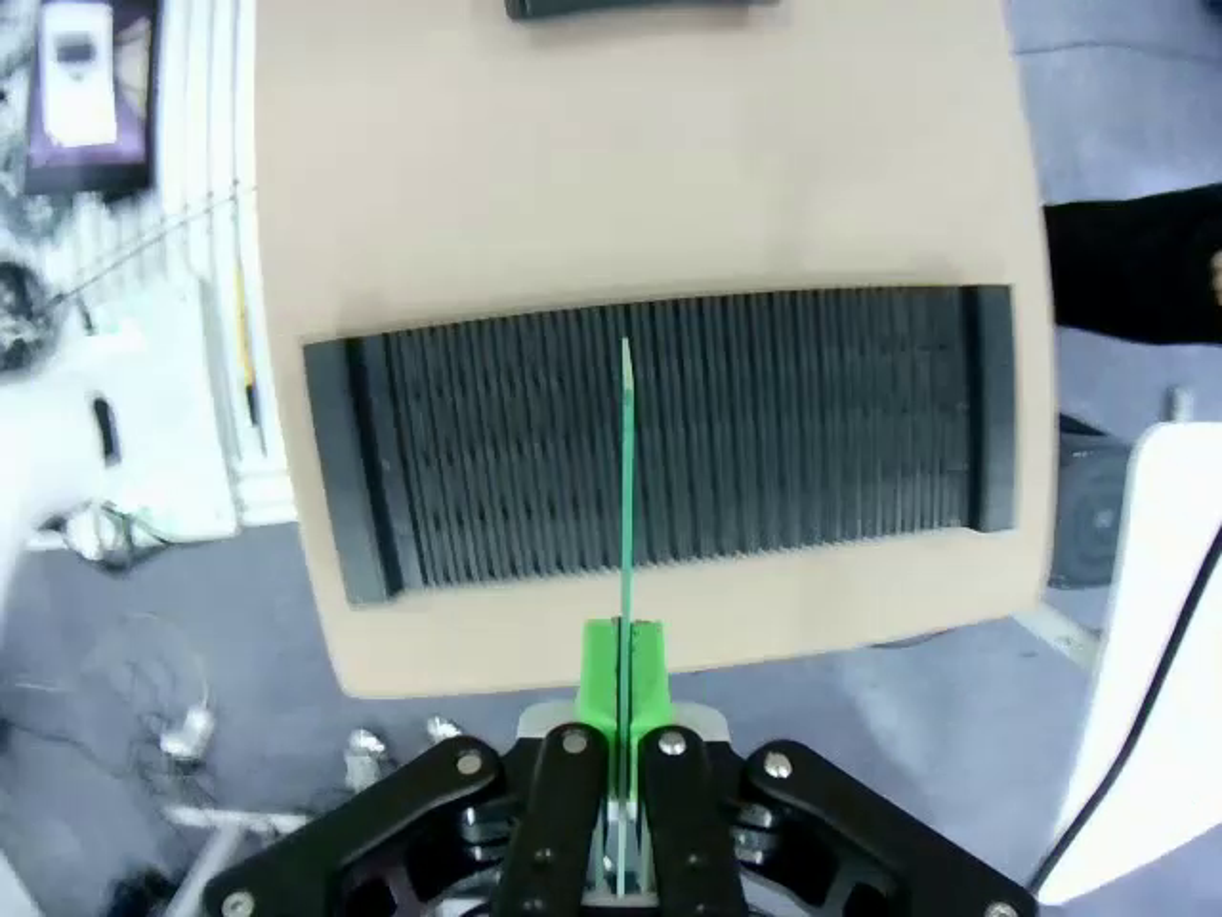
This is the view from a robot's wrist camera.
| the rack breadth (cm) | 18 |
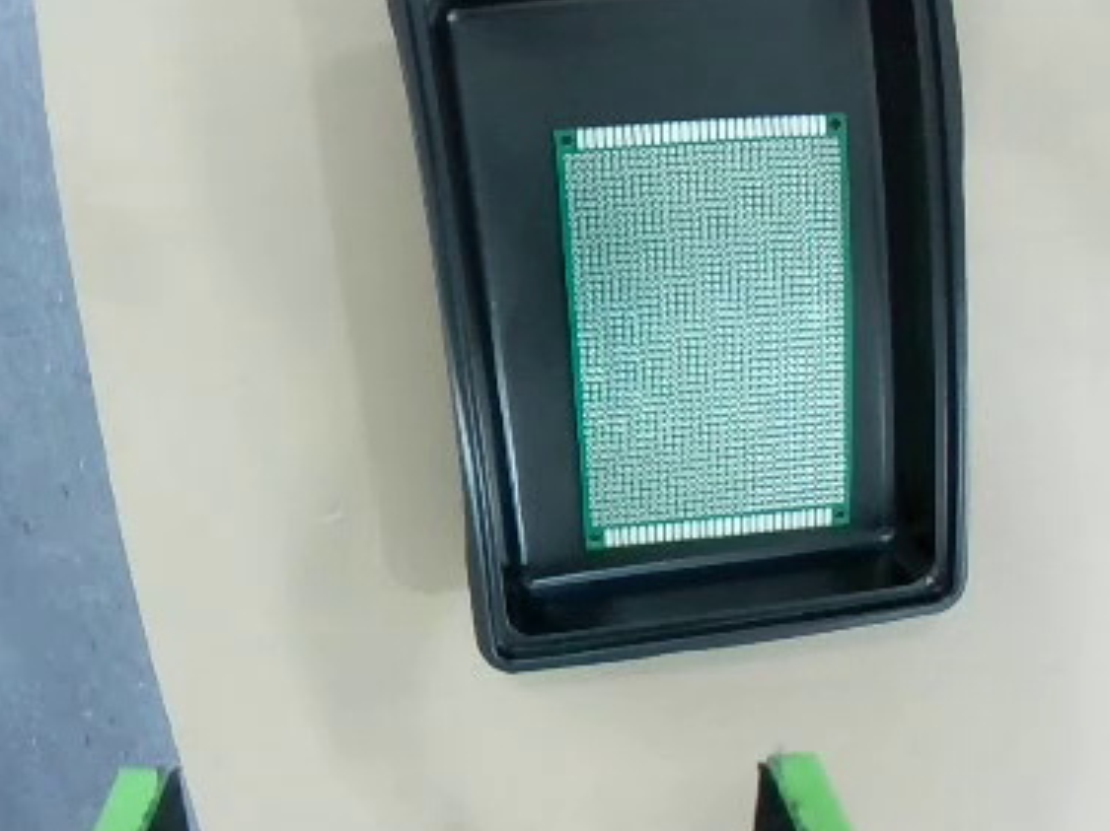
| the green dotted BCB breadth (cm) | 8 |
